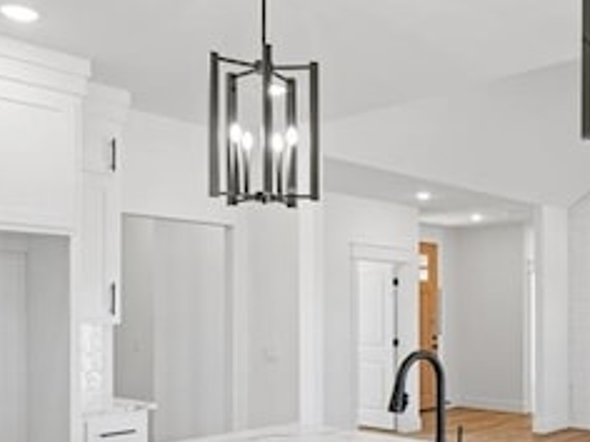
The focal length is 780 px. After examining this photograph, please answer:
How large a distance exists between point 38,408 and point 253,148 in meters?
2.29

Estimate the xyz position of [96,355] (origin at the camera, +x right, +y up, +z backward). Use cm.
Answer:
(-106, -76, -447)

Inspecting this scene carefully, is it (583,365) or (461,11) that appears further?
(583,365)

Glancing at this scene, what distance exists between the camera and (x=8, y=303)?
4.54 m

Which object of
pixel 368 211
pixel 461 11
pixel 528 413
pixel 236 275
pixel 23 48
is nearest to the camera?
pixel 461 11

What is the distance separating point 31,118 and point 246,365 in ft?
8.62

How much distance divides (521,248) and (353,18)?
713 cm

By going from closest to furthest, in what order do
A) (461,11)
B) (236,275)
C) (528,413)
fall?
(461,11), (236,275), (528,413)

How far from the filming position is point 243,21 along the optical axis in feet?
12.3

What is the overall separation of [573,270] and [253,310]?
4321 millimetres

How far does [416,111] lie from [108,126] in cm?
240

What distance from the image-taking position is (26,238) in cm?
456

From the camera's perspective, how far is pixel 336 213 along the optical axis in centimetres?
784

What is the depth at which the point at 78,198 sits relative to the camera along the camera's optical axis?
4244mm

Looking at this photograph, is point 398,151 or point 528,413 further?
point 528,413

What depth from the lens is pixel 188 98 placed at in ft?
16.3

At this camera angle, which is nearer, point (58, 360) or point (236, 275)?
point (58, 360)

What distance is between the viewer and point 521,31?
3638 millimetres

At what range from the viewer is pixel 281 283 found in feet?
19.3

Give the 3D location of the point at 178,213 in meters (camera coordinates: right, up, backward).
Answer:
(-0.73, 0.03, -5.39)

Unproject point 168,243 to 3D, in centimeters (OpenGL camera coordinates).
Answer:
(-98, -20, -657)

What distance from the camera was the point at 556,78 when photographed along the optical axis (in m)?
6.14

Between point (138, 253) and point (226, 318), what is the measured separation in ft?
3.37
